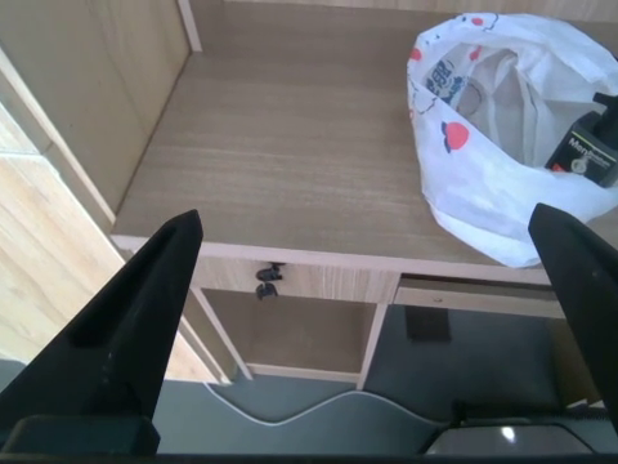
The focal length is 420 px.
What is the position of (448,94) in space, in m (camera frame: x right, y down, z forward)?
(0.176, -0.171, 0.526)

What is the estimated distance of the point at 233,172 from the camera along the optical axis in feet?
1.638

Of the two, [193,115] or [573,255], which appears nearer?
[573,255]

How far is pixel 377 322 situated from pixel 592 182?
371 millimetres

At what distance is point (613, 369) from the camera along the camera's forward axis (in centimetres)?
8.8

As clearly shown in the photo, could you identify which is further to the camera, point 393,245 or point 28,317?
point 28,317

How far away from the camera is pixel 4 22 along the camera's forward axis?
0.308 m

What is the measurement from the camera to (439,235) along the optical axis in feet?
1.460

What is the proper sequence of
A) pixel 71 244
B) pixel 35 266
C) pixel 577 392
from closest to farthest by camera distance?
pixel 71 244 → pixel 35 266 → pixel 577 392

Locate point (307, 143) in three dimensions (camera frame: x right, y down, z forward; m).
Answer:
(-0.001, -0.107, 0.523)

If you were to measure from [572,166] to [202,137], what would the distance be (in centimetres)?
41.7

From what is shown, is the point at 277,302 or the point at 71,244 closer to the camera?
the point at 71,244

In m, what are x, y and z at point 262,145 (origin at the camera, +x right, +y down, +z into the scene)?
(-0.056, -0.105, 0.524)

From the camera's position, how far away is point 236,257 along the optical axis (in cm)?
45.5

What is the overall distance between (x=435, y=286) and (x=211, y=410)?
73.0 cm

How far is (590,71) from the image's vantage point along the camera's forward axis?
50.8cm

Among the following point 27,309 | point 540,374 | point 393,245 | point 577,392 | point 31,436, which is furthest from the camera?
point 540,374

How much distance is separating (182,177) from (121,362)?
17.13 inches

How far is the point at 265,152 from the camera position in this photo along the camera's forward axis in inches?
20.28

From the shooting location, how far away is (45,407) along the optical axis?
0.233 feet

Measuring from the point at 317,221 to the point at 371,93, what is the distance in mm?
227

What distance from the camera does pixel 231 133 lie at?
1.757 ft

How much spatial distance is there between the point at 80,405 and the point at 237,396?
3.434 feet
